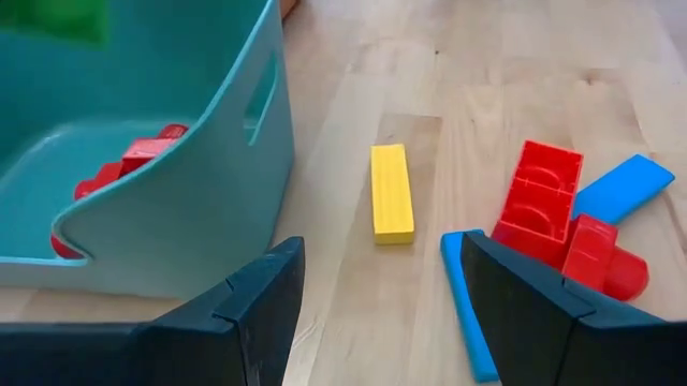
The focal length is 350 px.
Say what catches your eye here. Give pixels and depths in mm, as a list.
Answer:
- red block (542,204): 178 mm
- yellow bar (392,193): 219 mm

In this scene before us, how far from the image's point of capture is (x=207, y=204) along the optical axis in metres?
0.137

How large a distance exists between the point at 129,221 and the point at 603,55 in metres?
0.375

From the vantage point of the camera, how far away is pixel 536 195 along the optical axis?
18.0 cm

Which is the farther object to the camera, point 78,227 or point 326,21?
point 326,21

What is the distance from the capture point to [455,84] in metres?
0.298

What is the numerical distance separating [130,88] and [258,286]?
0.903 feet

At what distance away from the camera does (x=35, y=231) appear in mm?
245

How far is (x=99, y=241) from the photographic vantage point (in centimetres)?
12.4

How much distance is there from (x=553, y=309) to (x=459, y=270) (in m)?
0.124

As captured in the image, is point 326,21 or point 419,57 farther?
point 326,21

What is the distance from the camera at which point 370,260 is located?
208 millimetres

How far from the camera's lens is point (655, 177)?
0.673ft

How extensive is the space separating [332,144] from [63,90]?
22.7 centimetres

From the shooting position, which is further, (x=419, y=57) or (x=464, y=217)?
(x=419, y=57)

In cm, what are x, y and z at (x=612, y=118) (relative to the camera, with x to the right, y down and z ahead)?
(19.8, -5.8, 25.6)

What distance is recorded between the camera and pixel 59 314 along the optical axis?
0.207 metres

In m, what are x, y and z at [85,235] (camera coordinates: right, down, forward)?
(-0.090, 0.013, 0.119)
